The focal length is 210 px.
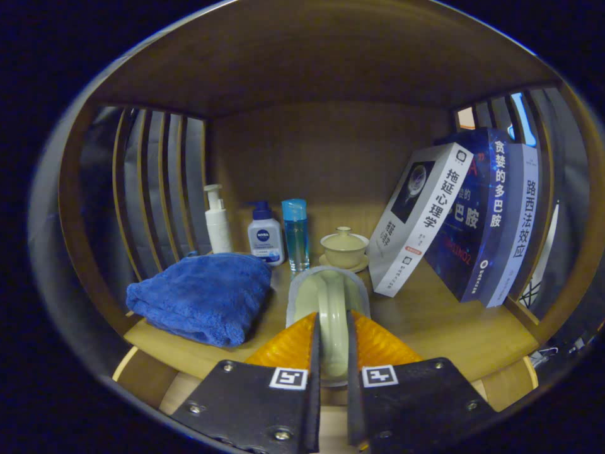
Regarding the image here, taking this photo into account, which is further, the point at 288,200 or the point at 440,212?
the point at 288,200

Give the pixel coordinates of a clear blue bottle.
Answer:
(295, 232)

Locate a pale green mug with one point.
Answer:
(329,292)

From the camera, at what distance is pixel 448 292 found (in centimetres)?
23.0

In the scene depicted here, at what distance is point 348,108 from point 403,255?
319mm

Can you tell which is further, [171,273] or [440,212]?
[171,273]

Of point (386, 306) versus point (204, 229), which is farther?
point (204, 229)

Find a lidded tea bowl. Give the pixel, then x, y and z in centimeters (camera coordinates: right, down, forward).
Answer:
[343, 247], at (6.1, 3.5, 30.3)

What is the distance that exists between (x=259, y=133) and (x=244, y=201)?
0.164 meters

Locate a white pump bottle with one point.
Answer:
(218, 221)

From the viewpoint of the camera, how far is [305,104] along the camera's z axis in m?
0.337

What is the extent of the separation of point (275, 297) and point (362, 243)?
0.540 ft

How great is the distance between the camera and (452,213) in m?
0.240

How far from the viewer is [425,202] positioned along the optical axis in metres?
0.208

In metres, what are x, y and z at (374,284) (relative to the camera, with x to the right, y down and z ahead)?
(0.098, 0.090, 0.261)

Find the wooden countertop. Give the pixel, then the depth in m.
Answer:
(449, 331), 0.160 m

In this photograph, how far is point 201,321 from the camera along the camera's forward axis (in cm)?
16.6

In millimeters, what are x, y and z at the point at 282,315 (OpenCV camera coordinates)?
(-29, 128, 240)

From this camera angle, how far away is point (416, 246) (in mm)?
219

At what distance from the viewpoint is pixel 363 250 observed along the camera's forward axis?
30.9cm

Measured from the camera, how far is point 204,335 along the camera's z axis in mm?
172

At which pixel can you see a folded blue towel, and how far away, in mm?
(203, 296), 195 mm

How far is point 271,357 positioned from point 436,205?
231 mm
